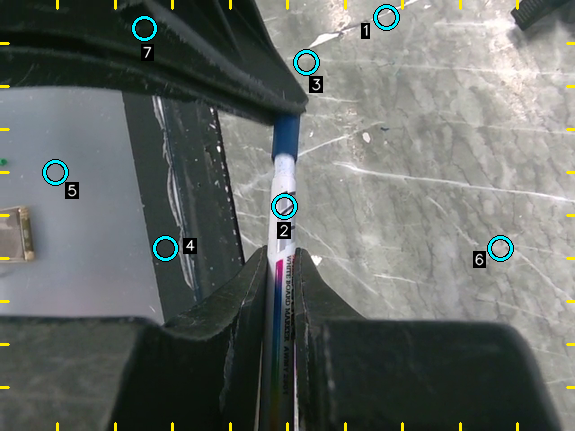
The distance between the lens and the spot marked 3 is 287 millimetres.
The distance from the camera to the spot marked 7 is 95 millimetres.
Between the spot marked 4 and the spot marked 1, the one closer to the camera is the spot marked 1.
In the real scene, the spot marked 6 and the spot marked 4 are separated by 305 millimetres, point to point.
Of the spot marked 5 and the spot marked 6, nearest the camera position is the spot marked 6.
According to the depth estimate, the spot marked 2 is 132 millimetres from the camera.
